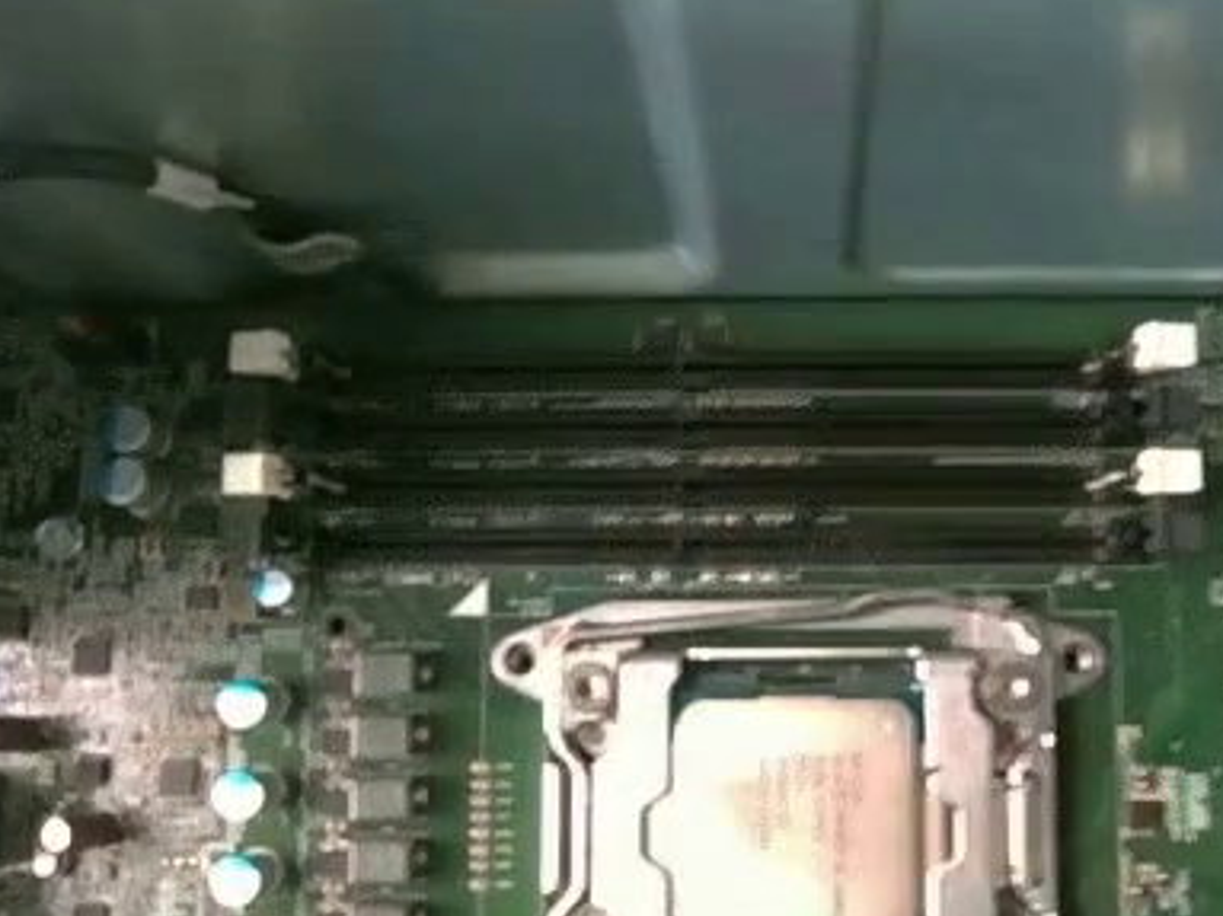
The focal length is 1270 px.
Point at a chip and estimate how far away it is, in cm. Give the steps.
Position in the image: (790, 809)
Edges: (653, 834), (921, 834)
Apparent size = 921 − 653 = 268 px
Physical size ≈ 4.3 cm
Depth = focal length × physical size ÷ apparent size = 1270 × 4.3 ÷ 268 = 20.4 cm
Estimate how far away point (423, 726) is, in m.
0.214
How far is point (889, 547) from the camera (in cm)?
21.5
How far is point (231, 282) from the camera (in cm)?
21.5
